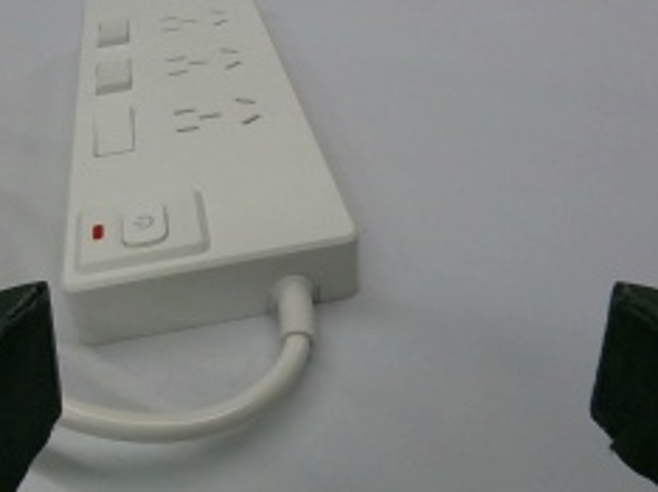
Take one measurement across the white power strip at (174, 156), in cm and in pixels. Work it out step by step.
True size ≈ 8.2 cm
Endpoints: (71, 175), (309, 132)
Size in pixels = √((309 − 71)² + (175 − 132)²) = 242 px
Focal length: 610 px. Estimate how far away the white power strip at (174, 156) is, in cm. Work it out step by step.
Depth = focal length × true size ÷ size in pixels = 610 × 8.2 ÷ 242 = 20.7 cm
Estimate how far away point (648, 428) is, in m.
0.082
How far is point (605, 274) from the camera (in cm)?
18.9
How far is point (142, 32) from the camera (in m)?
0.281
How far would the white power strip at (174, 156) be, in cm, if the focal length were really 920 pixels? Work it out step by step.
Depth = focal length × true size ÷ size in pixels = 920 × 8.2 ÷ 242 = 31.2 cm
